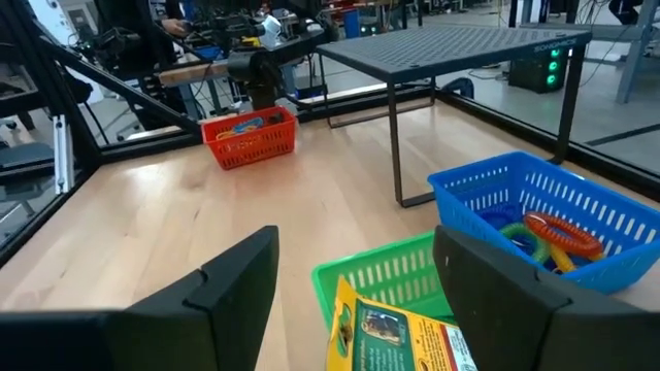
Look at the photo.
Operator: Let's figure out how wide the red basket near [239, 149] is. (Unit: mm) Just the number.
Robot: 138
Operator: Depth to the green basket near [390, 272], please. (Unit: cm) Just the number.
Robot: 25.2
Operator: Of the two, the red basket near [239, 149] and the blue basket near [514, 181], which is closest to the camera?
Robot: blue basket
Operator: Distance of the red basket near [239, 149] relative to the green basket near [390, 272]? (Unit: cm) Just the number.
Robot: 36.5
